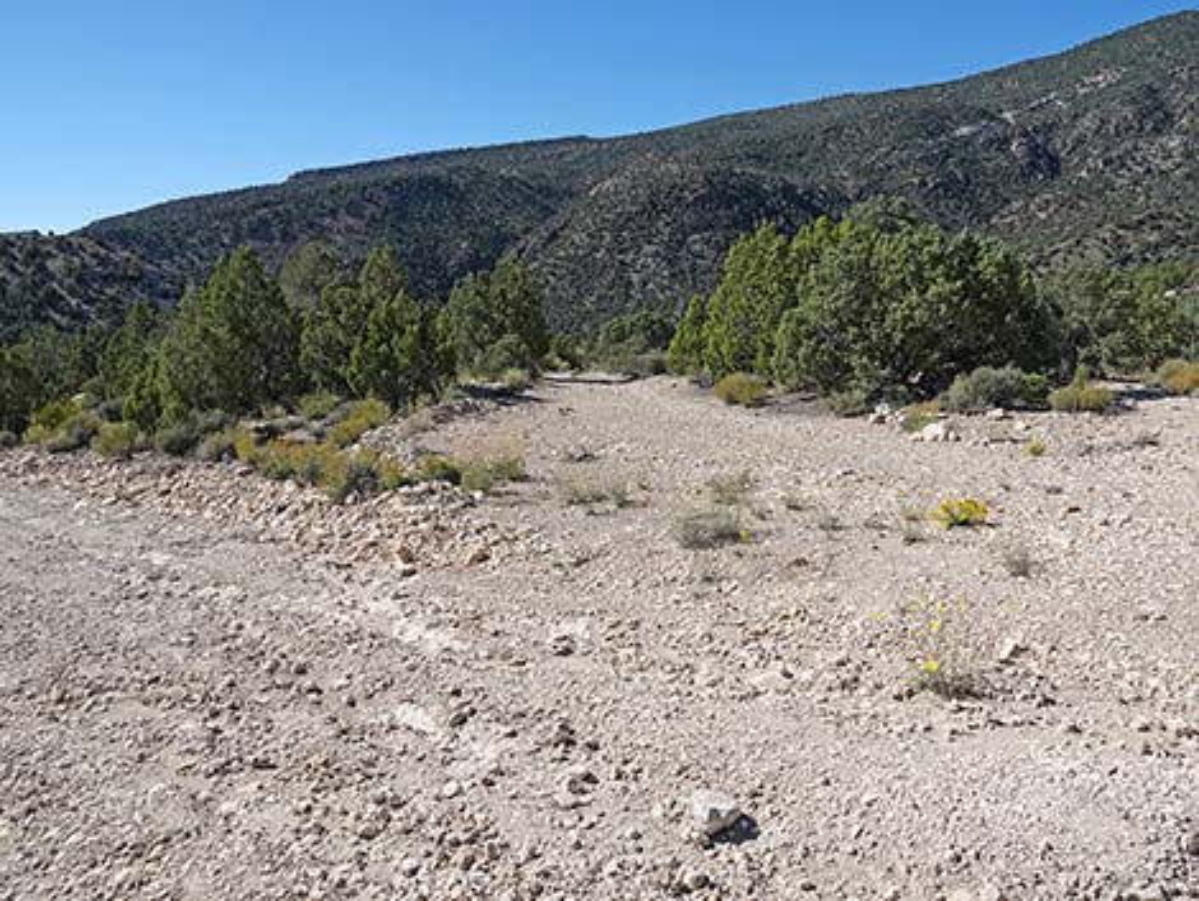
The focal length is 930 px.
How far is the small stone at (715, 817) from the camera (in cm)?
518.8
